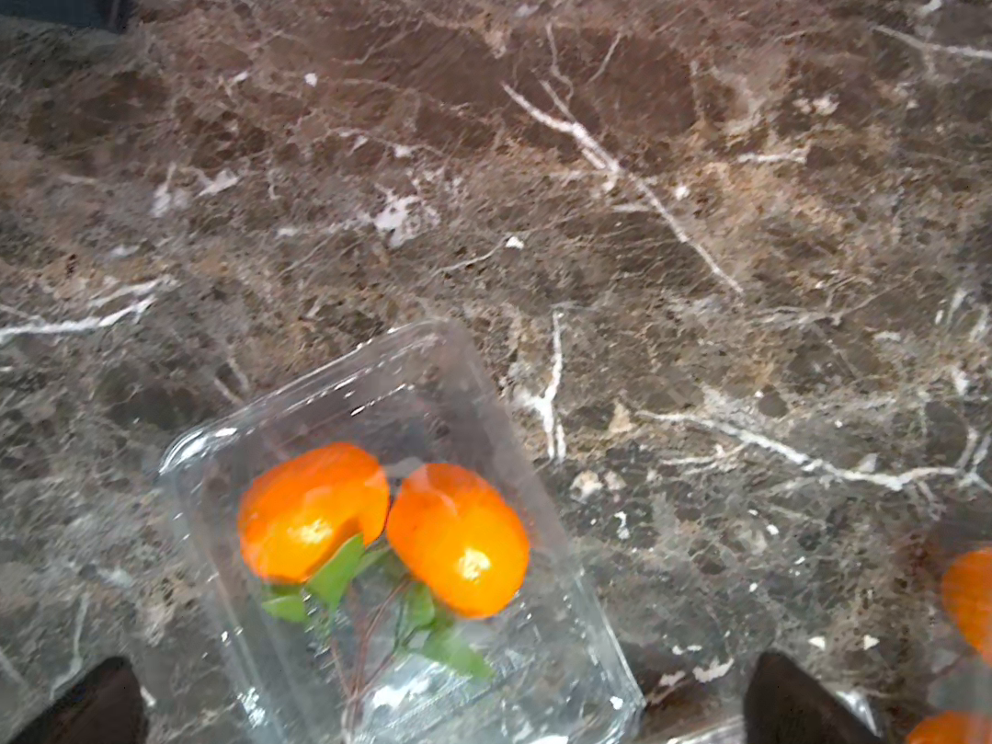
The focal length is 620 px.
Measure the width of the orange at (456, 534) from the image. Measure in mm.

61mm

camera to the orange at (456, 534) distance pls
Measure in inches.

9.5in

